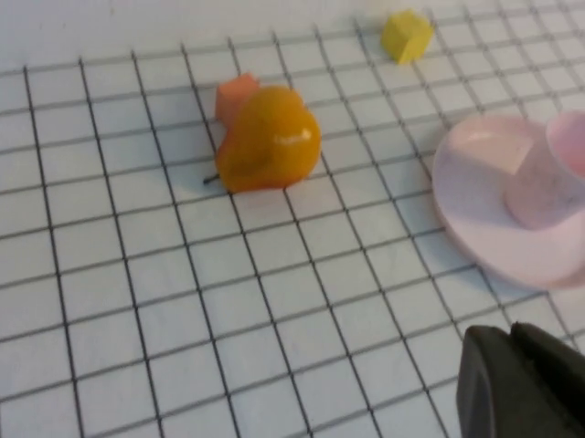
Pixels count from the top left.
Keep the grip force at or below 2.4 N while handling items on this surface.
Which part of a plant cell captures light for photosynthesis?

The chloroplast

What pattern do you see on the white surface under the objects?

It has a grid of dark lines that divides it into squares.

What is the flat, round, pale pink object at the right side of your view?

A plate

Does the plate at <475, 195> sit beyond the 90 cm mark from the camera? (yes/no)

no

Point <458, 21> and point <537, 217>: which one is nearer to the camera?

Point <537, 217>, by the look of it.

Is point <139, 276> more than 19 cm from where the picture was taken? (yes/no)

yes

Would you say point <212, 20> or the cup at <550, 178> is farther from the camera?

Point <212, 20> sits farther back.

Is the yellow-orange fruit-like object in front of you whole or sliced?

Whole

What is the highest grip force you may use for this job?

2.4 N

